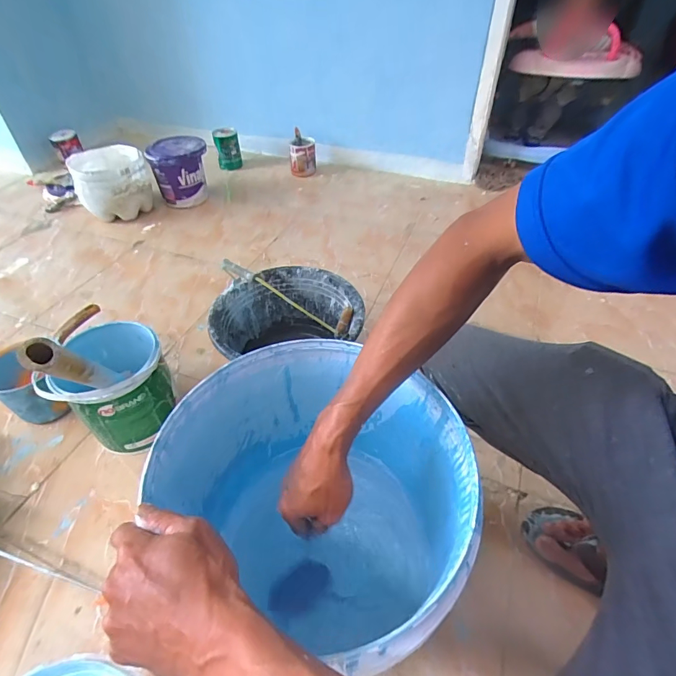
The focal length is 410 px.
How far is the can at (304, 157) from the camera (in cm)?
160.9
